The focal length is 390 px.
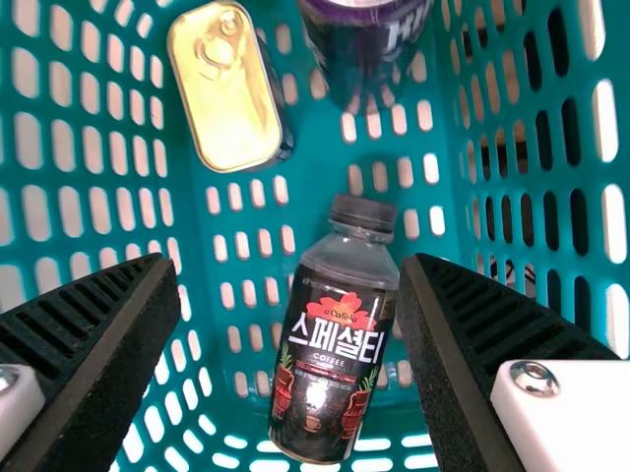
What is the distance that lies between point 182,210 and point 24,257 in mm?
120

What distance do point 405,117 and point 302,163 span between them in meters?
0.080

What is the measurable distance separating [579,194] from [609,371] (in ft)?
0.322

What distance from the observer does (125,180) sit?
0.757ft

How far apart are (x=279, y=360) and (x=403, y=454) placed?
4.06 inches

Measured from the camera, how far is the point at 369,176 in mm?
277

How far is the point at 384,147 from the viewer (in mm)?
274

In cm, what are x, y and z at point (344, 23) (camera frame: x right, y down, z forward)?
(1.0, -7.3, 13.4)

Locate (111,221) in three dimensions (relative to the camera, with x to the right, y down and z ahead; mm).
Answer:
(-115, -5, 217)

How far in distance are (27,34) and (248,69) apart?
0.360 feet

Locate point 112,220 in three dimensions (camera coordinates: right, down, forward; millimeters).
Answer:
(-115, -5, 218)

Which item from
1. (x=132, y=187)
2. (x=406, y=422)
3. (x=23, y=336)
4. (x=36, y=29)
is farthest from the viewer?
(x=406, y=422)

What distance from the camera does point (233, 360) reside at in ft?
0.999

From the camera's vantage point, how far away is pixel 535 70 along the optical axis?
158 mm

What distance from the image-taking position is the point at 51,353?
7.6 cm

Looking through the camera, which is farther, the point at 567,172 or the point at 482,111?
the point at 482,111

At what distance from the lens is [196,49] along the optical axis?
23.7cm

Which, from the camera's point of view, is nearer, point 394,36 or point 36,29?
point 394,36

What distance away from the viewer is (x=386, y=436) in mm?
263

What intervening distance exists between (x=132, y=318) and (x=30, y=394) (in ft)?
0.089

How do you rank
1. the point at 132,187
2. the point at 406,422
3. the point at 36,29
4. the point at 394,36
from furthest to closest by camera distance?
1. the point at 406,422
2. the point at 132,187
3. the point at 36,29
4. the point at 394,36

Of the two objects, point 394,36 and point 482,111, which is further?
point 482,111

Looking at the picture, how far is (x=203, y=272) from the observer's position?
29.5 cm
